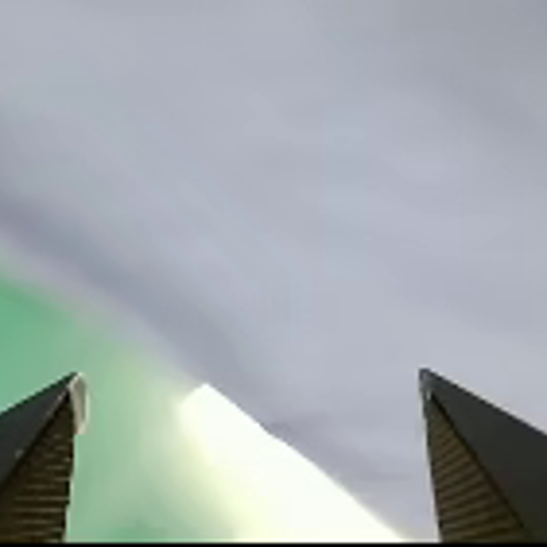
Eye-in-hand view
Distance of pixel (223, 397) relative to pixel (160, 405)? Answer in centimeters. A rough figure will do.
3 cm
Distance of pixel (95, 494) relative to pixel (250, 413)? Answer in centimeters. A rough figure will do.
8 cm
Distance of pixel (203, 440) relative to pixel (277, 490)? Answer in centimeters. A rough figure will do.
4 cm
